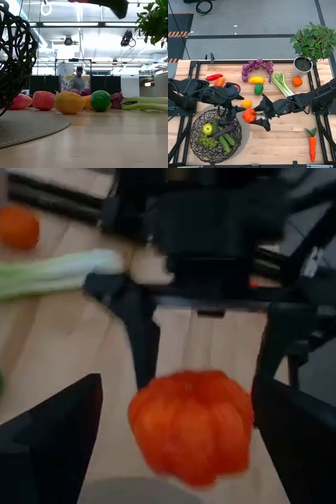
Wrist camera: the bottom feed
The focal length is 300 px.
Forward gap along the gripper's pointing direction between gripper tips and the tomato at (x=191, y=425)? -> 0.044 m.
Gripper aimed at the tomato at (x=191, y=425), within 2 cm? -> No.
